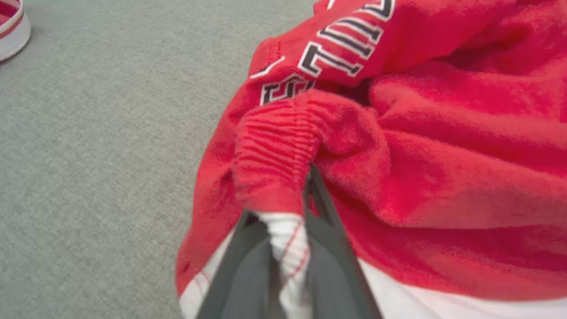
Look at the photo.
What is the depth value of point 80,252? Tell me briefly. Point 80,252 sits 15.8cm from the camera.
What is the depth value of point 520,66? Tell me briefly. Point 520,66 sits 13.4cm from the camera.
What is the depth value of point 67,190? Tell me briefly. Point 67,190 sits 18.1cm from the camera.
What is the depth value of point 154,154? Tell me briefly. Point 154,154 sits 19.1cm from the camera.
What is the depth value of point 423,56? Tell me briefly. Point 423,56 sits 13.0cm from the camera.
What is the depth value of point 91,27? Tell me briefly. Point 91,27 sits 30.6cm from the camera.
